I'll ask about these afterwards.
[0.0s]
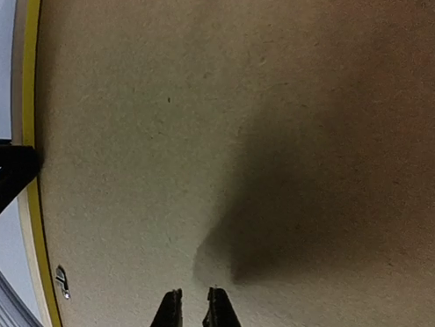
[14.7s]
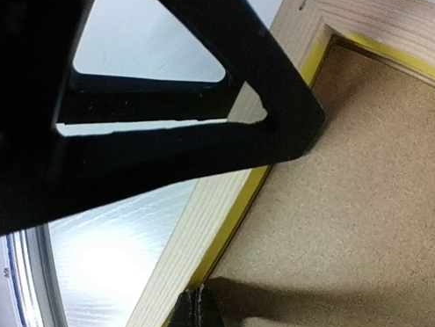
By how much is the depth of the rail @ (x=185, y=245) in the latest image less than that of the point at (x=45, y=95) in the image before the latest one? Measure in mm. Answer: 45 mm.
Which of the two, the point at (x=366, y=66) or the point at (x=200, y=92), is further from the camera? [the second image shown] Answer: The point at (x=200, y=92).
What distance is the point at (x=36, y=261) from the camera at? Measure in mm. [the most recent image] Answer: 215 mm.
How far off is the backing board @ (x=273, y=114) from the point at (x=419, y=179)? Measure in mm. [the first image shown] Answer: 47 mm.
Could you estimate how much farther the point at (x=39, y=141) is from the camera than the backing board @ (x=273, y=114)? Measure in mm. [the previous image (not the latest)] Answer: 60 mm.
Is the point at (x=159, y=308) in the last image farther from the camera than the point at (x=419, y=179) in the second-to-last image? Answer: Yes.
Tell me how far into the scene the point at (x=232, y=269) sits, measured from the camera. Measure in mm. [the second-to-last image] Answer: 106 mm.
